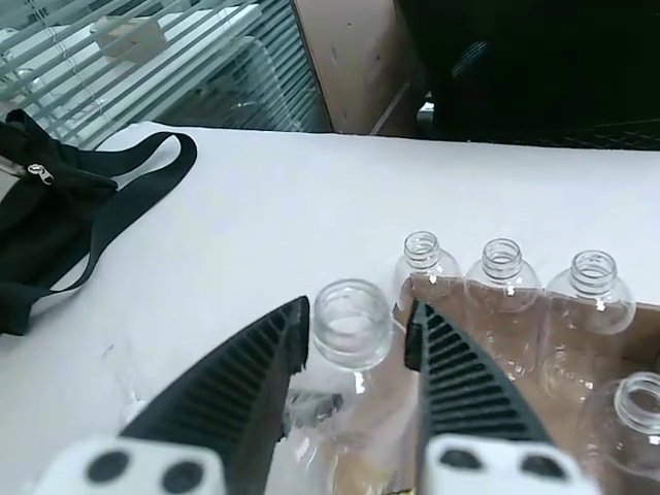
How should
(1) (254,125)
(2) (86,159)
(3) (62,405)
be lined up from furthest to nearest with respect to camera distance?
1. (1) (254,125)
2. (2) (86,159)
3. (3) (62,405)

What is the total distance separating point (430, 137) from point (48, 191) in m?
0.55

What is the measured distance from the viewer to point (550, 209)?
40.4 centimetres

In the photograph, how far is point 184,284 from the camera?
1.489ft

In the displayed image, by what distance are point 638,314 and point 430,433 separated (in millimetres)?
228

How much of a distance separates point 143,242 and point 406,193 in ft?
0.96

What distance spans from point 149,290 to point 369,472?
288 millimetres

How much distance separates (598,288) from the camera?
21.6 centimetres

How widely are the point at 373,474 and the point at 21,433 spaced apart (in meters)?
0.29

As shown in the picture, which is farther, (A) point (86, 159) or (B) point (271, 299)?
(A) point (86, 159)

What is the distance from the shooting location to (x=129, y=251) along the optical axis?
20.15 inches

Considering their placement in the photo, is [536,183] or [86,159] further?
[86,159]

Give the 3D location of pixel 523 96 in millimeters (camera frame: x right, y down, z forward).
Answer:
(230, -189, 584)

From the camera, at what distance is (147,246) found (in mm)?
509

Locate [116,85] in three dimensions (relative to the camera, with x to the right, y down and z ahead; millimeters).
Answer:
(-390, -285, 817)

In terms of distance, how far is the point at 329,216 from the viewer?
1.553 feet

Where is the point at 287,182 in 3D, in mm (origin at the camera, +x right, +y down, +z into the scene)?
(-60, -76, 534)

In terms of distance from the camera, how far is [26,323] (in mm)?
443

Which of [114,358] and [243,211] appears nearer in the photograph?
[114,358]

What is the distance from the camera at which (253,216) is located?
505 mm

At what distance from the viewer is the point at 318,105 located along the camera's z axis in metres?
1.20

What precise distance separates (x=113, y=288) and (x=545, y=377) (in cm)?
40.2

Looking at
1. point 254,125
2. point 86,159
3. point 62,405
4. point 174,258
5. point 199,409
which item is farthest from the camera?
point 254,125
